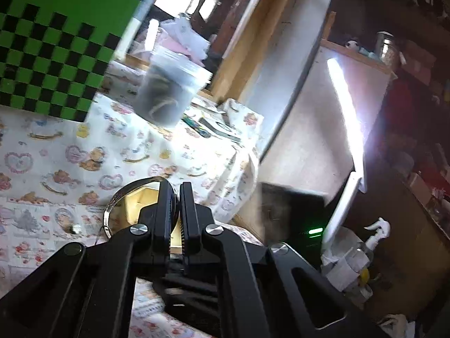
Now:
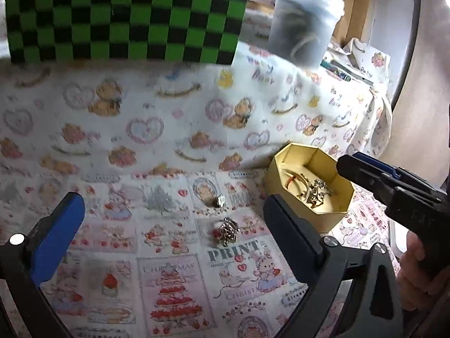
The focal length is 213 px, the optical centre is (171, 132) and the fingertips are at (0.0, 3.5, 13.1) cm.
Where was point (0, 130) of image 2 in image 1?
out of view
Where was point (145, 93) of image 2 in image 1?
[20, 132]
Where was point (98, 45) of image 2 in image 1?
out of view
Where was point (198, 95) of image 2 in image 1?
[60, 140]
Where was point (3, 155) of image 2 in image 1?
out of view
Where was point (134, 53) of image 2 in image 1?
[14, 102]
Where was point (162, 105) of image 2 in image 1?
[32, 144]
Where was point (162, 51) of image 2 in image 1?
[33, 105]
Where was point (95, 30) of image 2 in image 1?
out of view
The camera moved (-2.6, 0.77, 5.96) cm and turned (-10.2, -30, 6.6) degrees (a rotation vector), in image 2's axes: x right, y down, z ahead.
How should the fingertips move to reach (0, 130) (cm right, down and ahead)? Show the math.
In image 1: out of view, so can't triangulate
Estimated depth ≈ 17.3 cm
Right of the camera ≈ -18.2 cm
Down from the camera ≈ -0.2 cm
From the fingertips = (right, down, depth) - fingertips = (-18.2, -0.2, 17.3) - (0.0, 3.5, 13.1) = (-18.2, -3.7, 4.2) cm
Would closing now pinch that exact spot? no
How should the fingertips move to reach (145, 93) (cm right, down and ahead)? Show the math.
In image 1: (20, 132)
Lens distortion: too large to triangulate
Estimated depth ≈ 18.5 cm
Right of the camera = (x - centre x) × depth / focal length = (145 - 171) × 18.5 / 213 = -2.3 cm
Down from the camera = (y - centre y) × depth / focal length = (93 - 132) × 18.5 / 213 = -3.4 cm
From the fingertips = (right, down, depth) - fingertips = (-2.3, -3.4, 18.5) - (0.0, 3.5, 13.1) = (-2.3, -6.9, 5.4) cm
Would closing now pinch that exact spot? no
